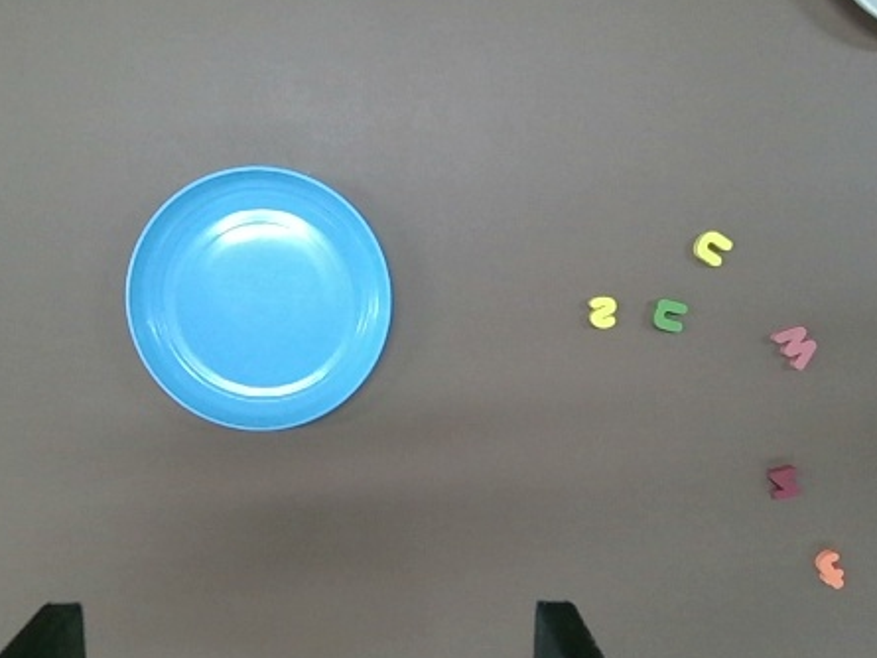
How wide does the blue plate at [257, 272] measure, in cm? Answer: ~19.7 cm
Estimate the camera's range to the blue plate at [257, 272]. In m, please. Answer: ~0.583 m
